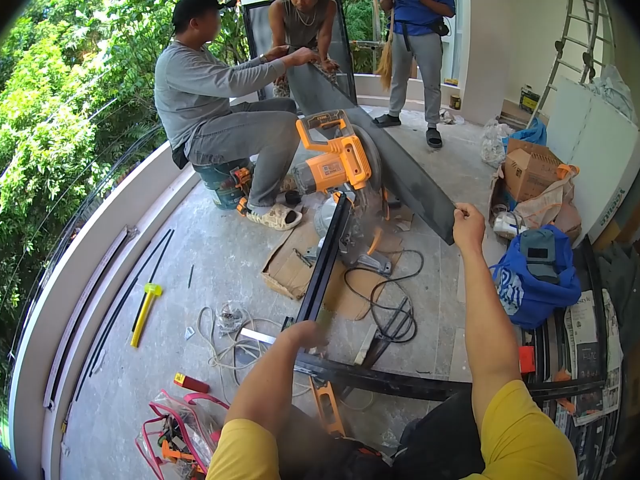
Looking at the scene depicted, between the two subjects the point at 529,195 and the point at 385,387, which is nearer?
the point at 385,387

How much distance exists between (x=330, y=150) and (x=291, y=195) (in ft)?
1.836

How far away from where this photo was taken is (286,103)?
112.0 centimetres

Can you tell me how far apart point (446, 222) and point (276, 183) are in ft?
2.195

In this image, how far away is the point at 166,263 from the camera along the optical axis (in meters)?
1.006

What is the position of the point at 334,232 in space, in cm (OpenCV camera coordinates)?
(5.4, -2.7, 90.8)

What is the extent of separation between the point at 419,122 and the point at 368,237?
1.451m

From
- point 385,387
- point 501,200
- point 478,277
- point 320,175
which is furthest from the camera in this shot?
point 501,200

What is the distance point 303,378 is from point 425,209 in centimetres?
63.8

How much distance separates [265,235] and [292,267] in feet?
0.763

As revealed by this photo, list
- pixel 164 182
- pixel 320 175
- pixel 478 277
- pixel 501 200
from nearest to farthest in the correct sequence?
1. pixel 478 277
2. pixel 320 175
3. pixel 501 200
4. pixel 164 182

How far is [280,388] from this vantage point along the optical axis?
352 millimetres

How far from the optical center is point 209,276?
3.115ft

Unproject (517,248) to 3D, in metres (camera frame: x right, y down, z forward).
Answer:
(0.728, 0.026, 0.693)

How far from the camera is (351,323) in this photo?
0.779m

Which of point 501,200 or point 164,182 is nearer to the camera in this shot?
point 501,200

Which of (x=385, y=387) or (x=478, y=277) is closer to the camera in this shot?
(x=478, y=277)

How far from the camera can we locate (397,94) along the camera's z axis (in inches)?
58.23

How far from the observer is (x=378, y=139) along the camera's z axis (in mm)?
677

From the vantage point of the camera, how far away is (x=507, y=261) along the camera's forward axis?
681 millimetres

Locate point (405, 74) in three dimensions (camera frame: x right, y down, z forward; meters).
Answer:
(0.572, -1.121, 1.310)

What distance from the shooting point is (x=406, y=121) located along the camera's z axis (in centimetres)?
176.5

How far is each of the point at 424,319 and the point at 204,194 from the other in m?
1.328
